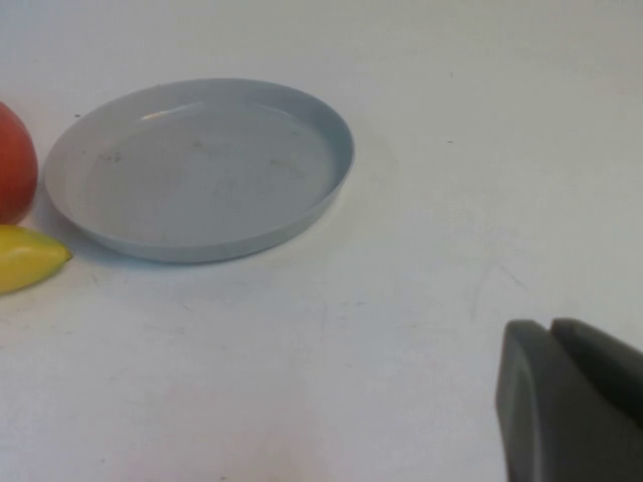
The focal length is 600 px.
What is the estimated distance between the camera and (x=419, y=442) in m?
0.244

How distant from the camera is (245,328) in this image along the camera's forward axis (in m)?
0.287

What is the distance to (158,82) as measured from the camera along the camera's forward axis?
0.471 meters

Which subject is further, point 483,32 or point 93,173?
point 483,32

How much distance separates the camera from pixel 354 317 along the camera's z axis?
0.957 feet

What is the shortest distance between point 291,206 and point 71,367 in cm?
14.7

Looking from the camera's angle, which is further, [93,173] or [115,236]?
[93,173]

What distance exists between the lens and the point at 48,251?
0.303 metres

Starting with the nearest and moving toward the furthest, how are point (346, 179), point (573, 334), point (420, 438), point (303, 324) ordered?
point (573, 334)
point (420, 438)
point (303, 324)
point (346, 179)

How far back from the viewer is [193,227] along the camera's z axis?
340 millimetres

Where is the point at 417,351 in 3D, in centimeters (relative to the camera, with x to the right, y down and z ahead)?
(4.8, 4.8, 27.7)

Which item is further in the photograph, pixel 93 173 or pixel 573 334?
pixel 93 173

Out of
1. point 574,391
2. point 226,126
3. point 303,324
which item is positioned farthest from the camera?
point 226,126

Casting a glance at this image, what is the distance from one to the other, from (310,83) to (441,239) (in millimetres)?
196

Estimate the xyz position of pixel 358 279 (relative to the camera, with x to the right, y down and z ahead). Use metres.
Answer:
(0.023, 0.016, 0.311)

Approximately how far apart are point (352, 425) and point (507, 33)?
16.50 inches

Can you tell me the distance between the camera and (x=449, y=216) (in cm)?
34.8

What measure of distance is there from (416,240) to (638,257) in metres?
0.116

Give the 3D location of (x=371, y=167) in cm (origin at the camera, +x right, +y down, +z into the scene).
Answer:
(3.7, -5.2, 38.6)

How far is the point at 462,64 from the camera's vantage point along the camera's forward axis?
49.2 centimetres

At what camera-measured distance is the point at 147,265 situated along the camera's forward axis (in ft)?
1.046

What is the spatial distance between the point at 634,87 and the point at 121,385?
423 millimetres

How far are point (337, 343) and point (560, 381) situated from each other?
0.193 metres
